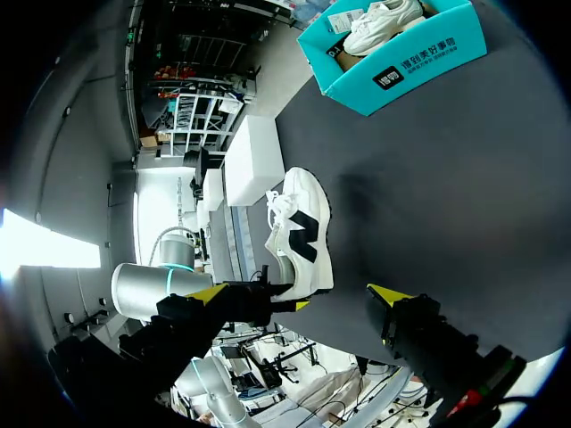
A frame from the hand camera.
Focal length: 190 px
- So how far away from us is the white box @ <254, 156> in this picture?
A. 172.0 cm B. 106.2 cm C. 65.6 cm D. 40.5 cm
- C
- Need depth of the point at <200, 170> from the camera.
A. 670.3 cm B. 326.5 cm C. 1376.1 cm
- B
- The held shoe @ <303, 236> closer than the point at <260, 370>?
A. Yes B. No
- A
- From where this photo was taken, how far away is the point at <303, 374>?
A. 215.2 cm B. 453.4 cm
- A
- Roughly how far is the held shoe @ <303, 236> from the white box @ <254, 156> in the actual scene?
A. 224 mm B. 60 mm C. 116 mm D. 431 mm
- D
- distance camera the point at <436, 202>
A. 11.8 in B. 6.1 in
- A
